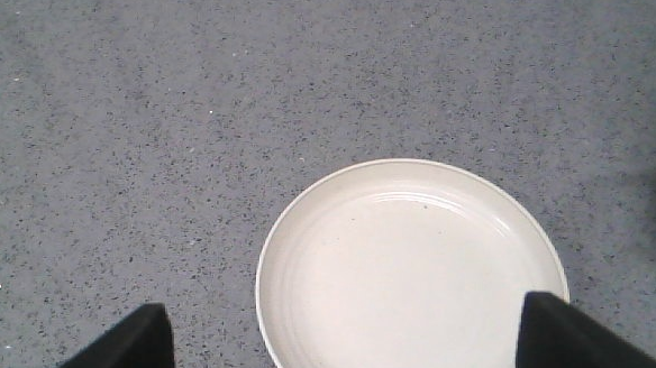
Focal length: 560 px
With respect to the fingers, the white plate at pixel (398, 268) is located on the right.
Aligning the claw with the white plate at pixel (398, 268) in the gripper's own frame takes 4cm to the right and 11cm down.
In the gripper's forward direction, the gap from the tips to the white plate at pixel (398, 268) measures 23cm.
